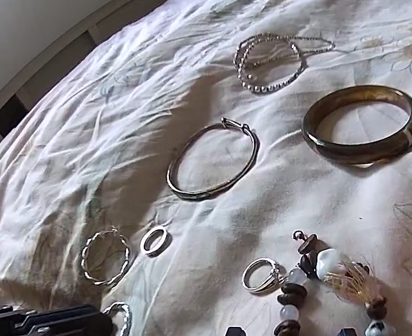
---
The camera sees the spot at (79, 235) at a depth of 23.4 centimeters.
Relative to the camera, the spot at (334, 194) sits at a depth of 16.0 centimeters.
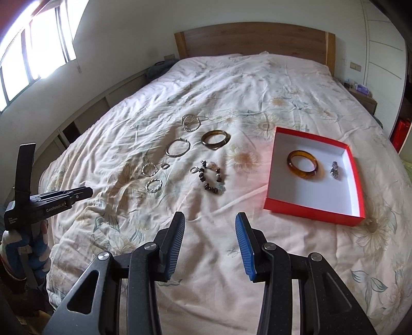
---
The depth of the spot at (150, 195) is 33.3 centimeters.
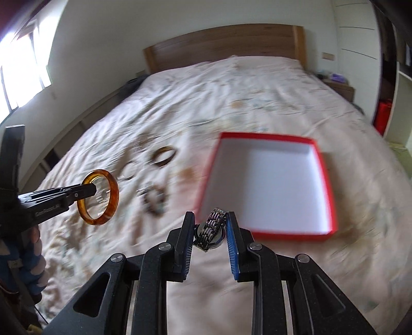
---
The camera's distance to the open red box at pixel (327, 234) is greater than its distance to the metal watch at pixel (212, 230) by 5.2 centimeters.
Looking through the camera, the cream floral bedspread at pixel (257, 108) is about 48.7 centimeters away.
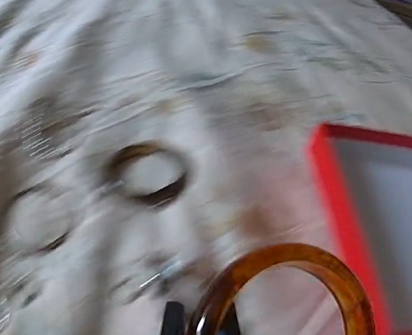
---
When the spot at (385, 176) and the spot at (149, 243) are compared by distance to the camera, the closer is the spot at (149, 243).
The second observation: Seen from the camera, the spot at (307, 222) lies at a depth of 23.1 centimeters.
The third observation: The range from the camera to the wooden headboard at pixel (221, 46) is 129.4 centimeters.
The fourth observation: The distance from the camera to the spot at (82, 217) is 28.7 centimeters.
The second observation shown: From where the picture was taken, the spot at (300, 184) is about 28.4 centimeters away.
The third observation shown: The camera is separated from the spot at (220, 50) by 132.5 centimeters.
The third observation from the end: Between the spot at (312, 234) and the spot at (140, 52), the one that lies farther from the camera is the spot at (140, 52).
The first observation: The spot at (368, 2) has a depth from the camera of 33.4 centimeters.
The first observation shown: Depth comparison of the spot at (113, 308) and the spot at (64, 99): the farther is the spot at (64, 99).
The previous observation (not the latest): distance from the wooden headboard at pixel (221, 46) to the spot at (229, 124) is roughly 151.2 centimeters
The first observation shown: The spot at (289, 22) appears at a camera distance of 30.9 centimeters.
